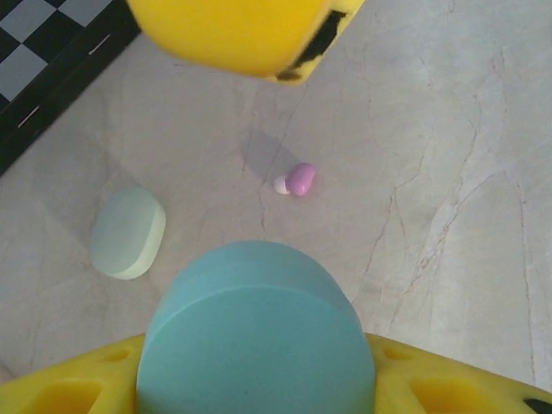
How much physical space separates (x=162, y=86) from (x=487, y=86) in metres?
0.233

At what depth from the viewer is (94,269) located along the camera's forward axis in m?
0.281

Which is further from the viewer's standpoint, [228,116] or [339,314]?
[228,116]

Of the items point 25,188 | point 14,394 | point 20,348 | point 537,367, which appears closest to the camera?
point 14,394

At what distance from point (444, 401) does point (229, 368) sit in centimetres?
3.5

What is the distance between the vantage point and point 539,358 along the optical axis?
0.720ft

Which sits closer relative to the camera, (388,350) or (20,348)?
(388,350)

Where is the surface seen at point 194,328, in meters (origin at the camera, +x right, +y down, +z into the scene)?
(-0.013, 0.019, 0.064)

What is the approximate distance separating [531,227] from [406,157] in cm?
7.9

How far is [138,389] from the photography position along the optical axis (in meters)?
0.066

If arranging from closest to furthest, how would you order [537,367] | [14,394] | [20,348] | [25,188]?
[14,394], [537,367], [20,348], [25,188]

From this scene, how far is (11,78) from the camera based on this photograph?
0.305 metres

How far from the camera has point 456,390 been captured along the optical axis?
68 millimetres

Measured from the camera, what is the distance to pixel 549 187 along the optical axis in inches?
9.78

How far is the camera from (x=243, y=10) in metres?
0.037

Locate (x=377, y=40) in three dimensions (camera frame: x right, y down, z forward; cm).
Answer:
(7.3, -12.1, 30.6)

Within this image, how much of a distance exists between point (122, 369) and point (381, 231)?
20.7 centimetres

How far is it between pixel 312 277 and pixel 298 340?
0.013 metres

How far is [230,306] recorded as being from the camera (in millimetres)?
65

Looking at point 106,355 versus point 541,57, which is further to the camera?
point 541,57

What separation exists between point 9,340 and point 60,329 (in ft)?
0.129

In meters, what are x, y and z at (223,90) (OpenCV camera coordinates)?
(-0.040, -0.088, 0.315)

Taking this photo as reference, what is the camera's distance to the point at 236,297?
0.212 feet
